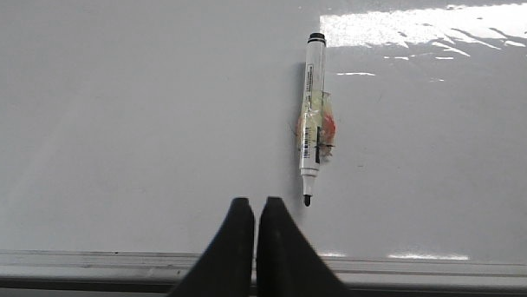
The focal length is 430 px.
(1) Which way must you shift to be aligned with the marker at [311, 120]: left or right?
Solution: Right
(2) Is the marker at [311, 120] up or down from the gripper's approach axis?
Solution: Down
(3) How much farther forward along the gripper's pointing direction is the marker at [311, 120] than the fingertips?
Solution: About 0.200 m
